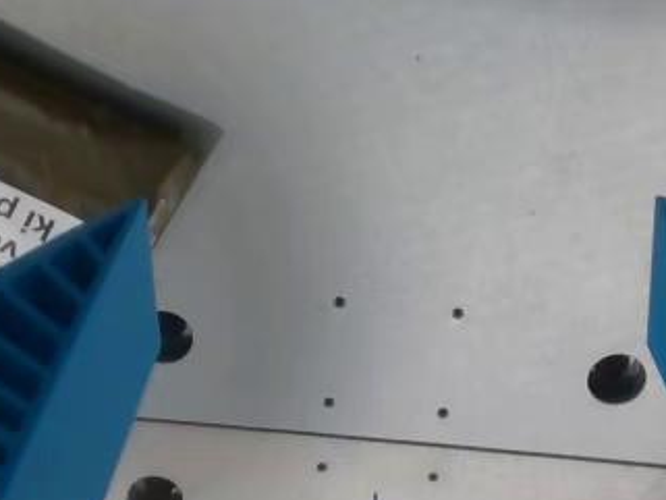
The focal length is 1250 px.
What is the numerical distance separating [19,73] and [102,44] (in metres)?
0.024

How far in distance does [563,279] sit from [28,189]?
157 millimetres

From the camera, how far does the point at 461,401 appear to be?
0.392 meters

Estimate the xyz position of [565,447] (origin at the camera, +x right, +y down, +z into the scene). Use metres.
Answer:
(0.074, 0.063, 0.398)

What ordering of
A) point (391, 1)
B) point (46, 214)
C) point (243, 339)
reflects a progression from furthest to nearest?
point (243, 339), point (46, 214), point (391, 1)

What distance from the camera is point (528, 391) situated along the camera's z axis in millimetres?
389

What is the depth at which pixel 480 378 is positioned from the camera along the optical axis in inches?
15.28

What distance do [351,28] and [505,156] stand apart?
57mm

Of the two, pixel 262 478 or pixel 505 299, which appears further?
pixel 262 478

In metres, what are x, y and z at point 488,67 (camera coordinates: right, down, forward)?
(0.043, -0.051, 0.343)

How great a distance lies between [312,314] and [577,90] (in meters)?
0.105

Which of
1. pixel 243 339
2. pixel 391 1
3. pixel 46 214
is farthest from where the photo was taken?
pixel 243 339

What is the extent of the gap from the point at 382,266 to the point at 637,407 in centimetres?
9.4

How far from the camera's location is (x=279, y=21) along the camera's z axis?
0.341 m

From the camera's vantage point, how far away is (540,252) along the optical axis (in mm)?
368

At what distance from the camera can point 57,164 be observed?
1.159 ft

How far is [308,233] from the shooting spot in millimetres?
369

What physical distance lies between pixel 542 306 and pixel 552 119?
6.0 centimetres

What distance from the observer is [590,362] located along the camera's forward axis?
384 millimetres

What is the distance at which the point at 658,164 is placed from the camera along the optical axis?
1.161 ft

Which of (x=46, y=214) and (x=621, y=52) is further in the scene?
(x=46, y=214)

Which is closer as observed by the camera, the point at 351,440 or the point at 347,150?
the point at 347,150

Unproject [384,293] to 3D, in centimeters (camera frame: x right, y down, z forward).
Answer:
(1.6, 1.3, 37.6)
